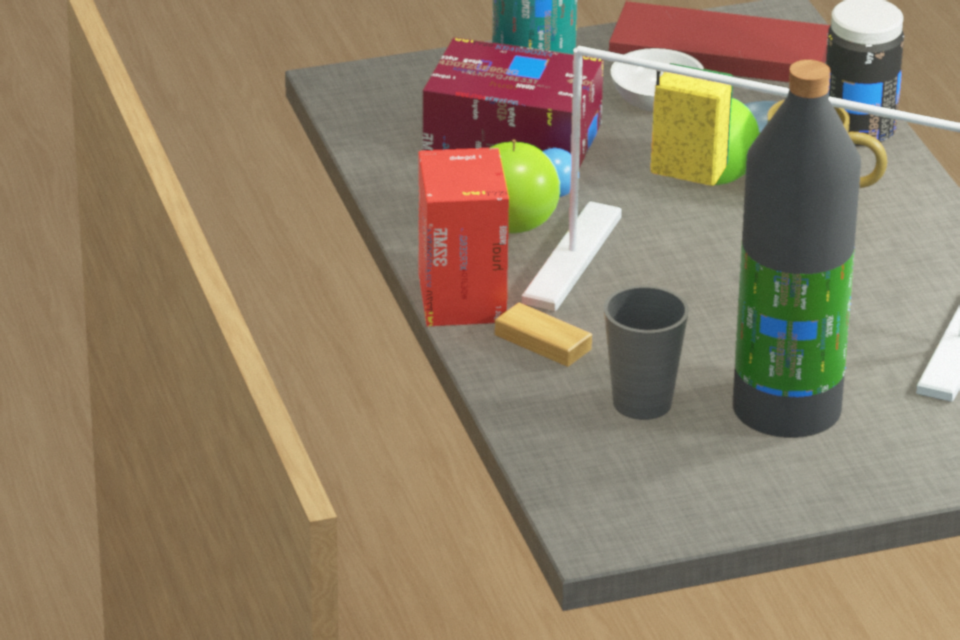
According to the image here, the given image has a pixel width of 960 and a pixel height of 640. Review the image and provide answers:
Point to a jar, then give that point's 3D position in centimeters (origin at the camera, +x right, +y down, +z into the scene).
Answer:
(866, 62), at (34.0, -22.7, 325.4)

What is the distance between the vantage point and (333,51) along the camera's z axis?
474.7 cm

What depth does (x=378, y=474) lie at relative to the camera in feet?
13.065

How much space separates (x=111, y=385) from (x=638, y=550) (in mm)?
775

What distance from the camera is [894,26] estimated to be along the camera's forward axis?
127.90 inches

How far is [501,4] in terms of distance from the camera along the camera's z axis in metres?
3.308

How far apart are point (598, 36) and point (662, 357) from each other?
632mm

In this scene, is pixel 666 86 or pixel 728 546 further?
pixel 666 86

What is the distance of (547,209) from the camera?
315.4 cm

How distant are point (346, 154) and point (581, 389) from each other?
0.416m

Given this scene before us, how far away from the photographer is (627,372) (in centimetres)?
292.6

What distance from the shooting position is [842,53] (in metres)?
3.258

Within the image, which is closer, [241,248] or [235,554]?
[235,554]

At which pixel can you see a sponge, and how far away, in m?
(691, 127), 3.028 m

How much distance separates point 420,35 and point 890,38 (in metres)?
1.600

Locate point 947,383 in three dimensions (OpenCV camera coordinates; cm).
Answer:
(37.7, 5.1, 297.9)

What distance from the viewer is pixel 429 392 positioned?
411.2 centimetres

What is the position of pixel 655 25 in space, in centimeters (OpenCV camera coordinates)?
(16.4, -27.5, 344.7)
